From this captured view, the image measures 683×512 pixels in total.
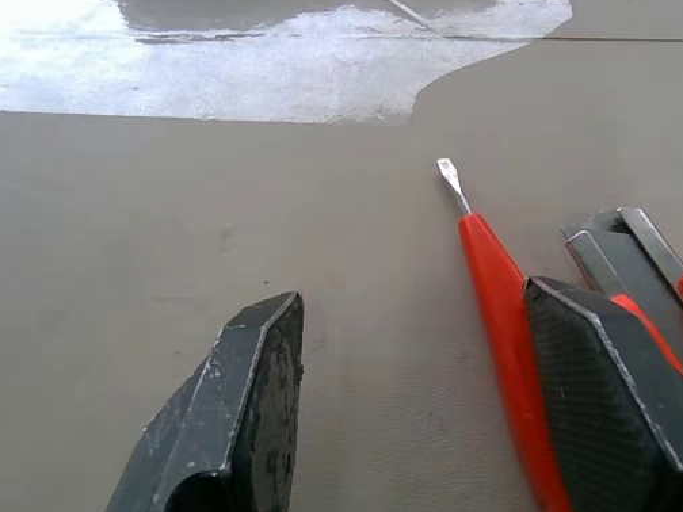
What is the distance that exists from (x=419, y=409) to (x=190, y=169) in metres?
0.086

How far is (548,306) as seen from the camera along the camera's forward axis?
0.096 meters

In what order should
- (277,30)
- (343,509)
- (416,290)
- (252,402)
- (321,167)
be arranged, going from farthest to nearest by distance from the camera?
(277,30) > (321,167) > (416,290) > (343,509) > (252,402)

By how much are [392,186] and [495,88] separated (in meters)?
0.045

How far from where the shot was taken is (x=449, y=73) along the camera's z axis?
0.154m

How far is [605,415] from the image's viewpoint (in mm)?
68

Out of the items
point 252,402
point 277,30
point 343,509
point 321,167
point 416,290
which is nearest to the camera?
point 252,402

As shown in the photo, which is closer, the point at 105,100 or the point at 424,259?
the point at 424,259

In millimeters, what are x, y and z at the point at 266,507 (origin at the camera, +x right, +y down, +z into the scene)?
(-10, 33, 69)

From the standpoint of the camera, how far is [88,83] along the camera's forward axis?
170 mm

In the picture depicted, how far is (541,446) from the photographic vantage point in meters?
0.088

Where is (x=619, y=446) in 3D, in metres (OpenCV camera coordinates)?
(0.034, 0.023, 0.063)

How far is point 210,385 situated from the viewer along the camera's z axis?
0.230 ft

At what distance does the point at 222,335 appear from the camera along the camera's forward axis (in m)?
0.084

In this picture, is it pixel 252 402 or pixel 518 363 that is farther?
pixel 518 363

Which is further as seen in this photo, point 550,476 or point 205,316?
point 205,316

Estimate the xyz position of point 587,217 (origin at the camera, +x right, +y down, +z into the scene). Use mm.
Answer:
(55, -9, 116)

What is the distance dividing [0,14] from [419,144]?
0.164 m

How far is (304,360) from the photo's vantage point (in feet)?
0.341

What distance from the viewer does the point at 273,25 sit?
7.02 inches

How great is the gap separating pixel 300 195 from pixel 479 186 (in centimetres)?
4.3

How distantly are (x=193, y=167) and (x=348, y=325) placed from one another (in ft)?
0.212

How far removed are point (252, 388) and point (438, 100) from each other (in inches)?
4.17
